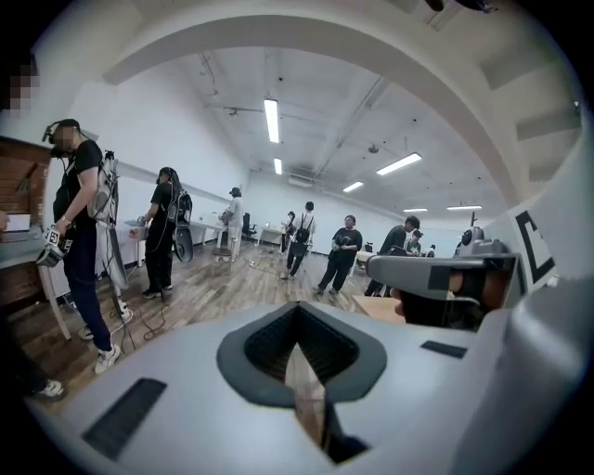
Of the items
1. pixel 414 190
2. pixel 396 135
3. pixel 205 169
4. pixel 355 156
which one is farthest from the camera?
pixel 414 190

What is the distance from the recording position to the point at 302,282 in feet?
9.255

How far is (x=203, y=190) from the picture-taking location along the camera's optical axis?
2821 millimetres

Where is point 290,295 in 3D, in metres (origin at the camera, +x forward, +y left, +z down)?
(2.185, 0.083, 1.018)

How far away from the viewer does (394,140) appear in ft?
7.497

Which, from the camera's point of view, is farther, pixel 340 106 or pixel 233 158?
pixel 233 158

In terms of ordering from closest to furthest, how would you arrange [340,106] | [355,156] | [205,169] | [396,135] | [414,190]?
[340,106]
[396,135]
[205,169]
[355,156]
[414,190]

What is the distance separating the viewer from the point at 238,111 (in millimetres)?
2182

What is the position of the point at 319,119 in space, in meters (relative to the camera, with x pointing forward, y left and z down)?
(2.309, -0.472, -2.288)

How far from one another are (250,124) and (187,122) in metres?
1.439

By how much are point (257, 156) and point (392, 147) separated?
12.868 feet

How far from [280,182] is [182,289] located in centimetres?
483.4

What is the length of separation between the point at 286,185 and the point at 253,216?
1804 mm

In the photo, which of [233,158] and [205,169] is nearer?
[205,169]

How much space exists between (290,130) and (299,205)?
9.641 feet

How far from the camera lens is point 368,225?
18.259 ft

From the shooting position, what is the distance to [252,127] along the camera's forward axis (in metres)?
2.737

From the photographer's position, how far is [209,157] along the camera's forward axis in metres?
2.592

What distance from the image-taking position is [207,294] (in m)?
1.601

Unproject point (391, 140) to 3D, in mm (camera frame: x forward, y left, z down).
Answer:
(2334, -2047, -2011)

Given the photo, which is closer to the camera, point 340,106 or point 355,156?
point 340,106

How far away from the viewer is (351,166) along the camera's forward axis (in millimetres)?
3959

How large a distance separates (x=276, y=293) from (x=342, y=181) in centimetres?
484.6
